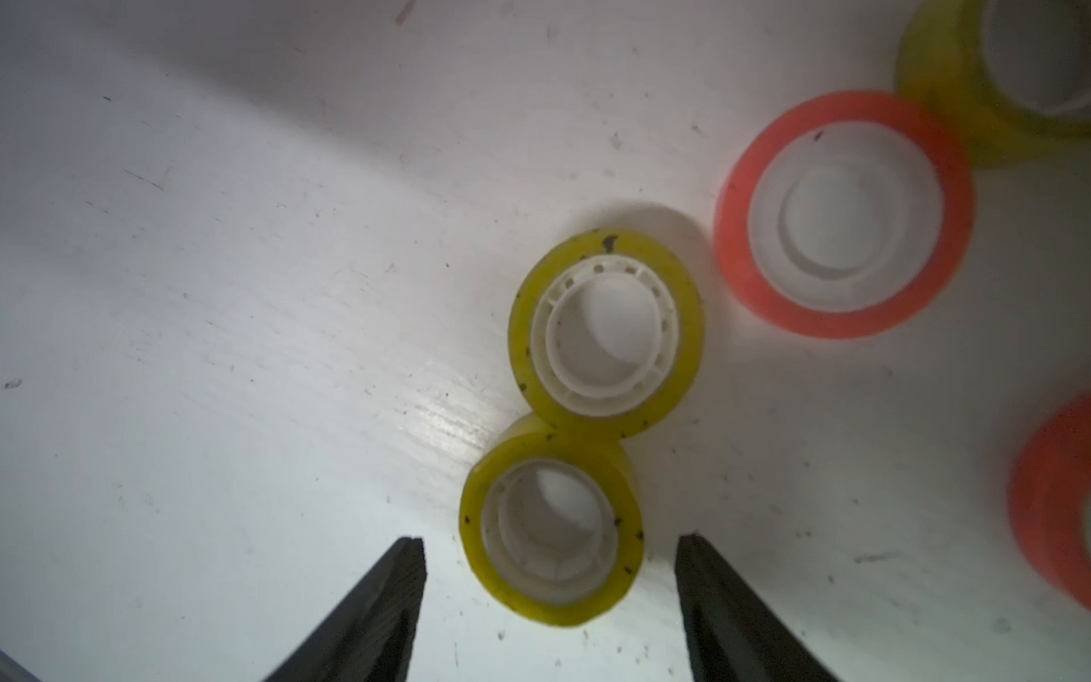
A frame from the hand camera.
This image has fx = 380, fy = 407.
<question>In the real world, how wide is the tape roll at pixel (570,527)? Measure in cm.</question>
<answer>4.5 centimetres</answer>
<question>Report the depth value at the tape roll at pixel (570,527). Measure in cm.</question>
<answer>11.4 centimetres</answer>
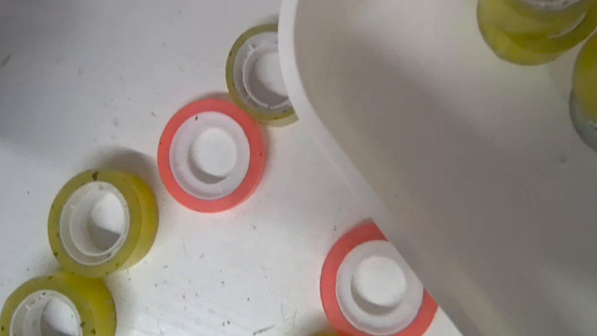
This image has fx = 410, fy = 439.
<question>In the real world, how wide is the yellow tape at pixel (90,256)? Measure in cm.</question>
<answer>4.9 centimetres</answer>
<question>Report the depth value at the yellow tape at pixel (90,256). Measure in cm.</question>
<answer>19.1 centimetres</answer>
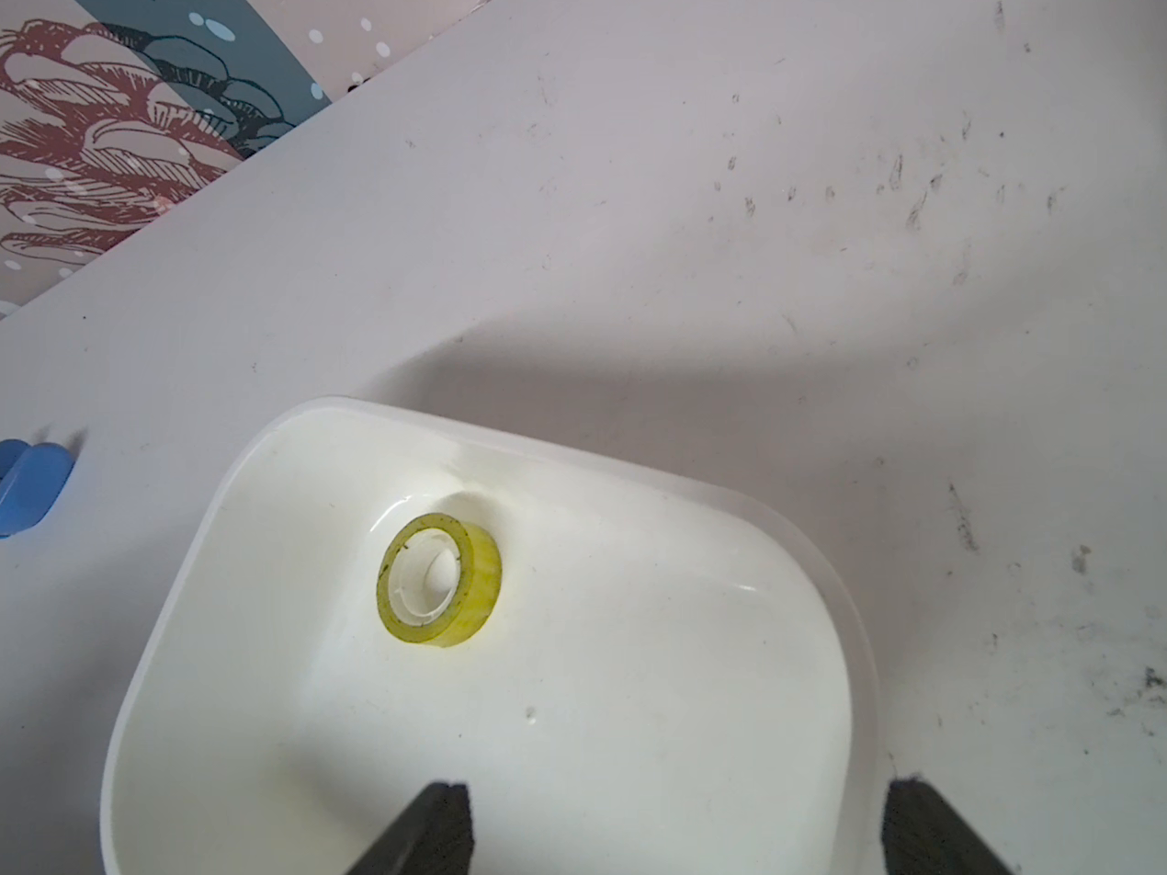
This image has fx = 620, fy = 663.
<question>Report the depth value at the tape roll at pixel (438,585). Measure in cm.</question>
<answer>26.2 centimetres</answer>
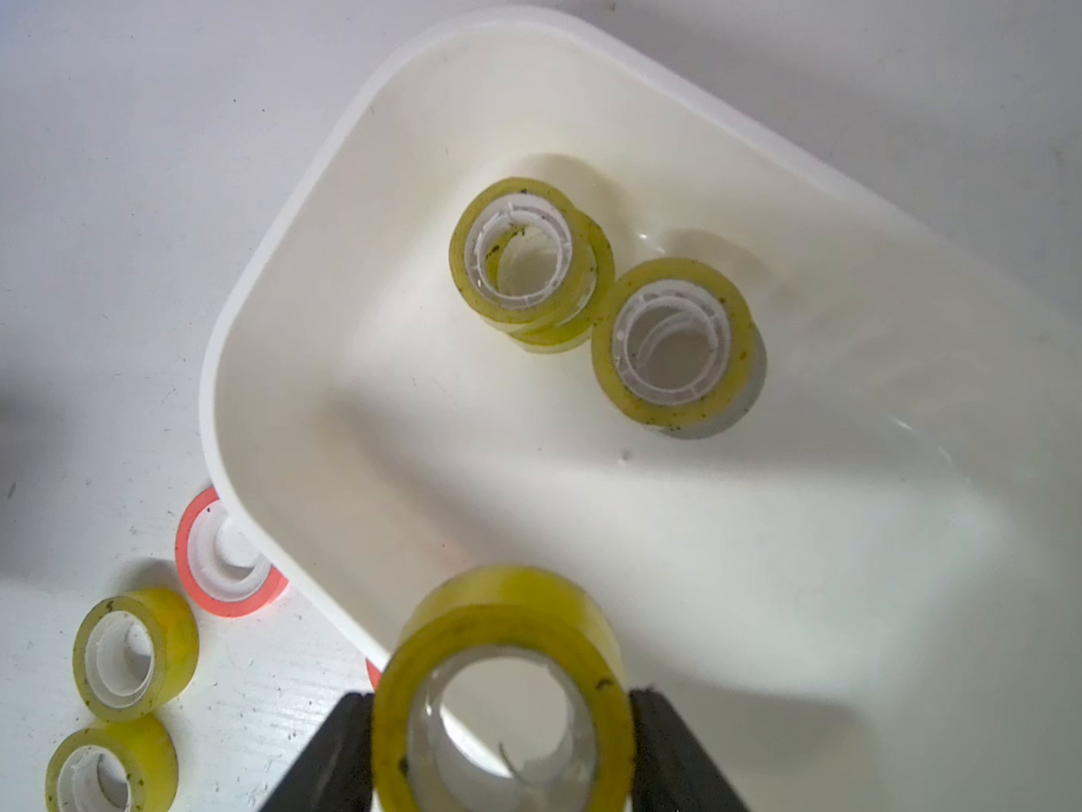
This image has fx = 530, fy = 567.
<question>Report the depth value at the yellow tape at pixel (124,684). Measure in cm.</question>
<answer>22.6 centimetres</answer>
